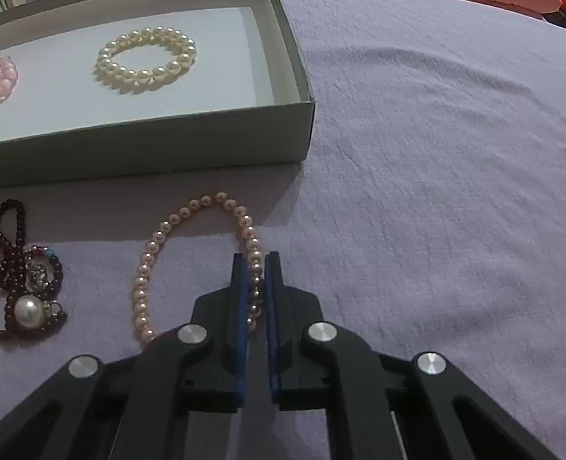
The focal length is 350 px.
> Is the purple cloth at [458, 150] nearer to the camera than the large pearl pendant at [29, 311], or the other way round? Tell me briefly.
Looks like the large pearl pendant.
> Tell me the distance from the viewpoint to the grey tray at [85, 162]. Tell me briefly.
I'd estimate 13.7 cm.
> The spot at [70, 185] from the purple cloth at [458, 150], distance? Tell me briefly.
That's roughly 20.2 cm.
